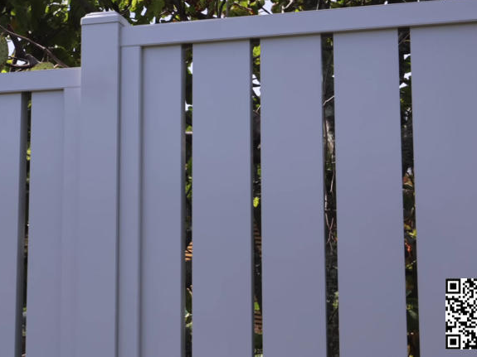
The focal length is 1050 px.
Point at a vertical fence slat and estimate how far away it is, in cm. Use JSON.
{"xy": [293, 197], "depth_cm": 313.2}
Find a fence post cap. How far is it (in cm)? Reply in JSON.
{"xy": [104, 18], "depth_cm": 341.9}
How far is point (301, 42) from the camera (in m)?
3.20
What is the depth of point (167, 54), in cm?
335.3
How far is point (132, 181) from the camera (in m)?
3.29
